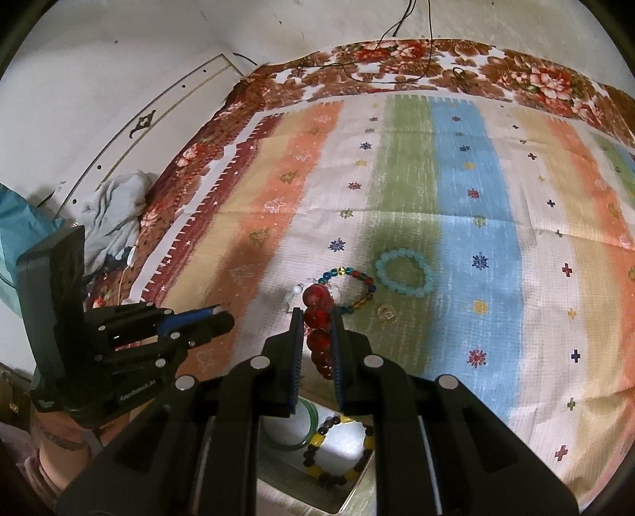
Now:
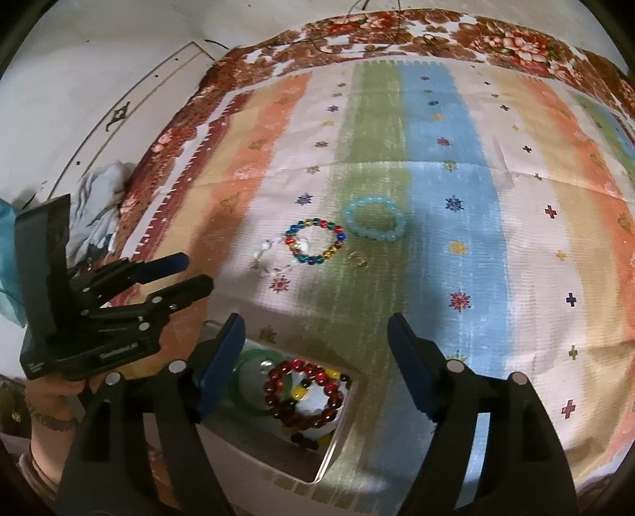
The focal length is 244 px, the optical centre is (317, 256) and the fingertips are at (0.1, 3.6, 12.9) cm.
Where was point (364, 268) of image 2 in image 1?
[392, 322]
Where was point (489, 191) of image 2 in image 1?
[513, 250]
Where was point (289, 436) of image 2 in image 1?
[313, 473]
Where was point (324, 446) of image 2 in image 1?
[351, 482]
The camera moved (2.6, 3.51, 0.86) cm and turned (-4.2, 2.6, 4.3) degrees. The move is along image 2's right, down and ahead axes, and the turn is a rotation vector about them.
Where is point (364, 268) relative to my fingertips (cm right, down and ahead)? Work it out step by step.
Match in image 1: (392, 322)
Lens distortion: too large to triangulate
Depth ~ 25.1 cm
Right of the camera = (x - centre x) * depth / focal length = (364 - 317) * 25.1 / 244 = 4.8 cm
Down from the camera = (y - centre y) * depth / focal length = (268 - 256) * 25.1 / 244 = 1.2 cm
From the fingertips = (right, down, depth) - fingertips = (4.8, 1.2, 25.1) - (0.1, 3.6, 12.9) = (4.7, -2.4, 12.2) cm
Would the fingertips close on that exact spot? no
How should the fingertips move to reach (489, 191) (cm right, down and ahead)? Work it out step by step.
Match in image 1: (513, 250)
Lens distortion: too large to triangulate
Depth ~ 23.6 cm
Right of the camera ~ 20.9 cm
Down from the camera ~ -7.9 cm
From the fingertips = (right, down, depth) - fingertips = (20.9, -7.9, 23.6) - (0.1, 3.6, 12.9) = (20.8, -11.5, 10.7) cm
Would the fingertips close on that exact spot? no
